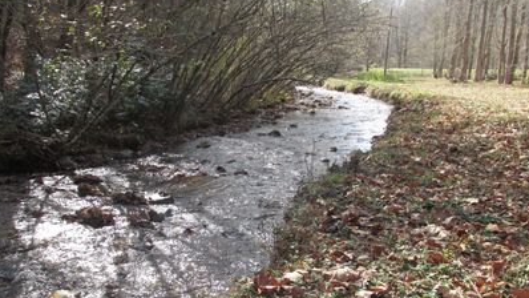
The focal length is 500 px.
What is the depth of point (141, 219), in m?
6.781
